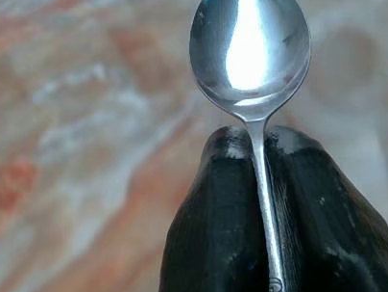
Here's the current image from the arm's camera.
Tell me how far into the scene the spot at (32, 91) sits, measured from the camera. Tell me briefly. About 33.3cm from the camera.
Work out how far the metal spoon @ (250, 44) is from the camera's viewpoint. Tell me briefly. About 11.7cm.
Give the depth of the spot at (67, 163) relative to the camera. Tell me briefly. Around 25.1cm.
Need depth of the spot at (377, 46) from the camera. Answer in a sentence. It's 23.0cm away.
